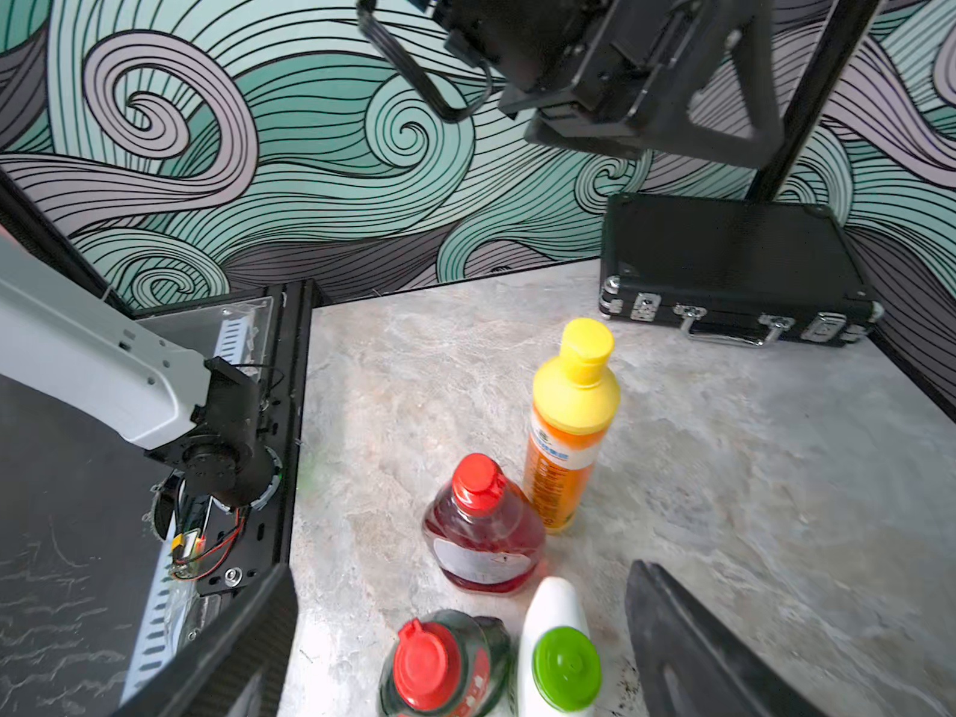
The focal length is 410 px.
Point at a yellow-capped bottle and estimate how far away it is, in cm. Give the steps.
Pixel: (577, 389)
Endpoints: (530, 421), (607, 429)
Size in pixels = sqrt((607 - 530)^2 + (429 - 421)^2) = 77 px
True size ≈ 4.6 cm
Depth = focal length * true size / size in pixels = 410 * 4.6 / 77 = 24.5 cm
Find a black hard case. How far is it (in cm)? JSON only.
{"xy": [745, 261], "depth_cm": 51.4}
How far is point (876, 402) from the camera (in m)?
0.45
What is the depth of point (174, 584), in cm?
39.0
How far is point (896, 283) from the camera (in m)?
0.50
